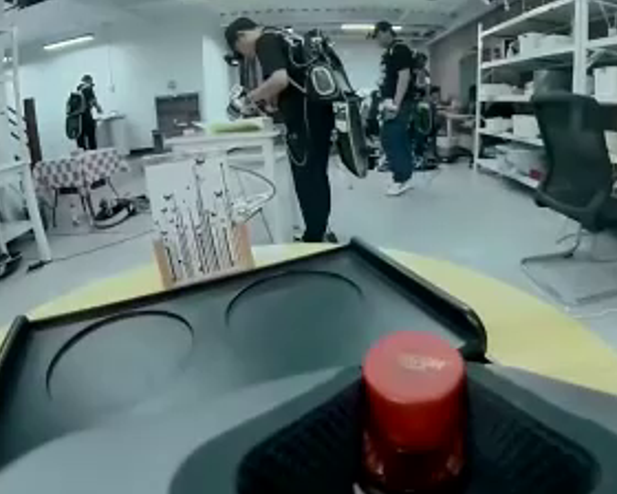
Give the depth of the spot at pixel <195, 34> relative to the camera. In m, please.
It's about 4.51 m away.
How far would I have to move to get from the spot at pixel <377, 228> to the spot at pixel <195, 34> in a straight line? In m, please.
Close to 4.24 m.
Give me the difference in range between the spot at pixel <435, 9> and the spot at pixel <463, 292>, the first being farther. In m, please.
My estimate is 3.73 m.
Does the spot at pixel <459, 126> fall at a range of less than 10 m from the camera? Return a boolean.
true
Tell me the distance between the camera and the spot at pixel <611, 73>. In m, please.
Around 1.49 m.
